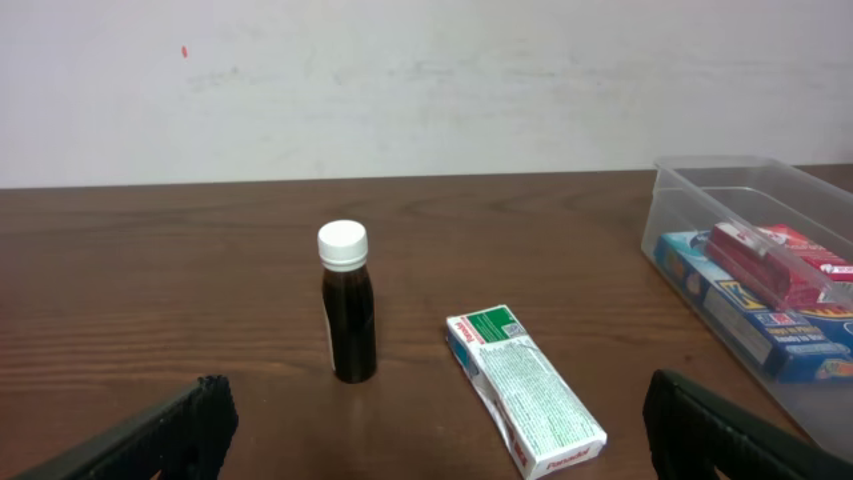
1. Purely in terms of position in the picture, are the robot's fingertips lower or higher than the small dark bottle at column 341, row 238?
In the picture, the robot's fingertips appear lower than the small dark bottle at column 341, row 238.
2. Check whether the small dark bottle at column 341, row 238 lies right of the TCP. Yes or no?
No
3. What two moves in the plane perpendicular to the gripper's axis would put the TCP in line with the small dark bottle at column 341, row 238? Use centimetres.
The sideways and vertical offset from the gripper's axis to the small dark bottle at column 341, row 238 is 5.2 cm left and 4.0 cm down.
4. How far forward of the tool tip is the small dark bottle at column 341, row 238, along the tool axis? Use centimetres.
Depth-wise, along the approach, the small dark bottle at column 341, row 238 lies in front of the fingers by 16.2 cm.
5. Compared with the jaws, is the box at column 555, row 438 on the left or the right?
To line up with the box at column 555, row 438, the gripper must shift right.
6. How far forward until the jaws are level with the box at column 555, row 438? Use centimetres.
The along-axis distance from the fingertips to the box at column 555, row 438 works out to 9.7 cm.
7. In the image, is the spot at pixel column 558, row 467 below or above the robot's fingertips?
The spot at pixel column 558, row 467 appears below the robot's fingertips in the image.
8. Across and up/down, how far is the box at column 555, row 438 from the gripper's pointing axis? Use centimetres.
The alignment correction needed for the box at column 555, row 438 in the end effector's frame is 7.1 cm right and 13.3 cm down.
